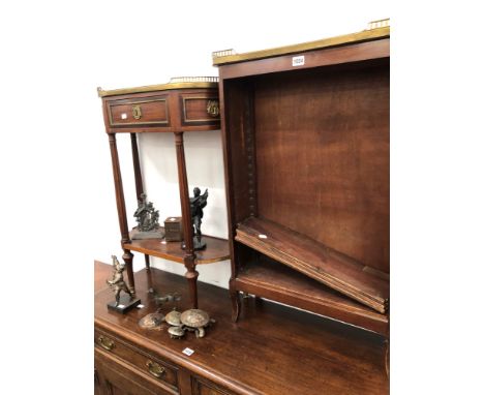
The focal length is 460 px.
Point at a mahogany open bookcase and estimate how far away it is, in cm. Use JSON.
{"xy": [309, 176], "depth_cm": 170.0}
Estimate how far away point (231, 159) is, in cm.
168.3
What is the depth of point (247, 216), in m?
1.81
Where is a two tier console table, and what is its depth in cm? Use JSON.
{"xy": [175, 120], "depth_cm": 168.7}
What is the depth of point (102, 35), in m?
2.26
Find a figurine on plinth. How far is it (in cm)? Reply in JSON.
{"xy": [198, 216], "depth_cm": 190.8}
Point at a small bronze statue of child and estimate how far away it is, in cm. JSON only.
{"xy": [118, 280], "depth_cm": 193.8}
